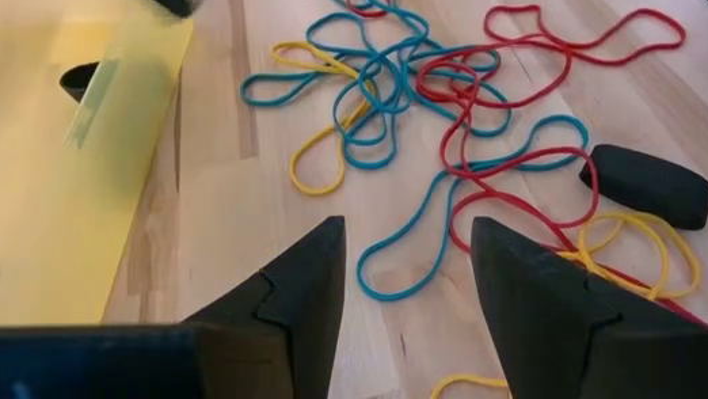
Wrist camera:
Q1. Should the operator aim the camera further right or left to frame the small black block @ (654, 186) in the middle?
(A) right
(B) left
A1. (A) right

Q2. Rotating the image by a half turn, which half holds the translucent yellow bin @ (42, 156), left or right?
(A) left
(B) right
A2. (B) right

